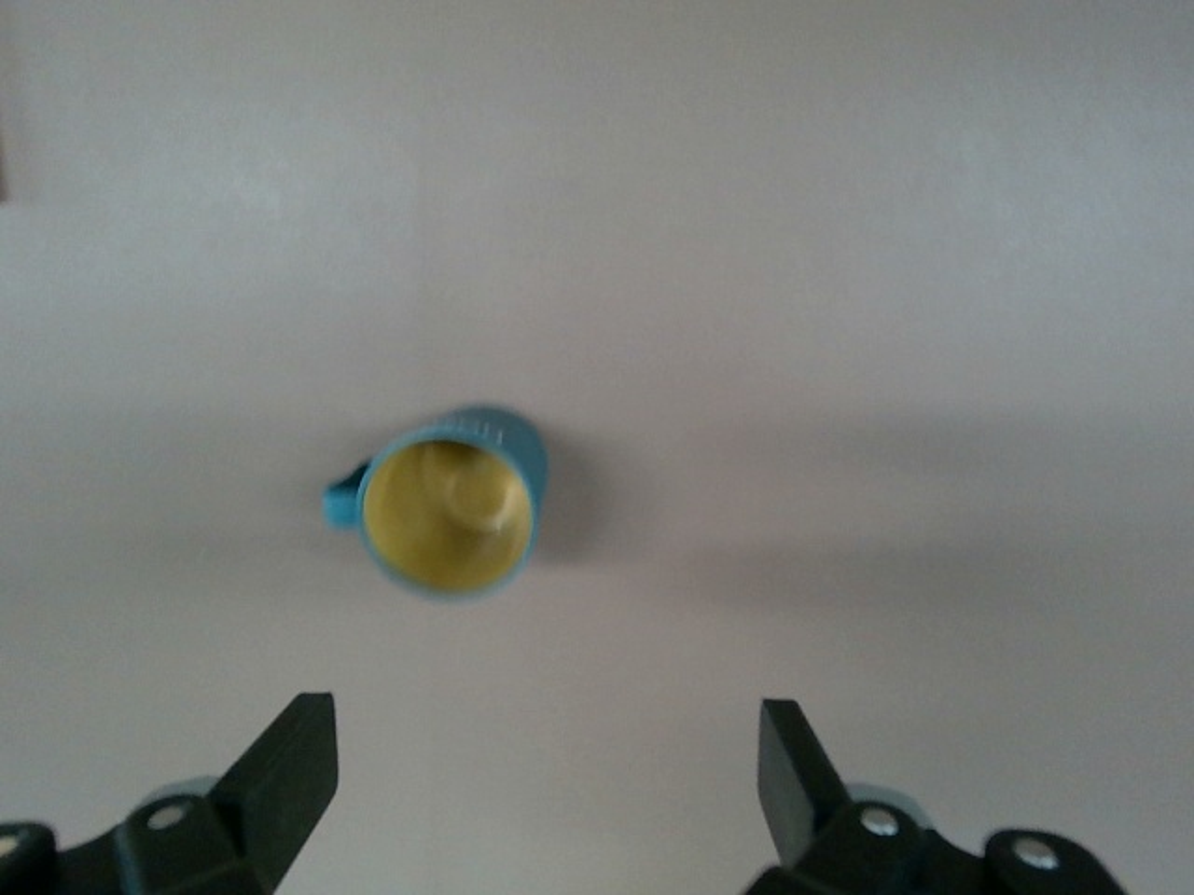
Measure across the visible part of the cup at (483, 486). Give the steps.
Physical span ~ 10.7 cm
Endpoints: (377, 563), (542, 444)
Apparent span = sqrt((542 - 377)**2 + (563 - 444)**2) = 203 px
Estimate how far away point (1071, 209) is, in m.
0.380
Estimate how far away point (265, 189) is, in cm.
39.0
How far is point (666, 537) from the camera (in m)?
0.428
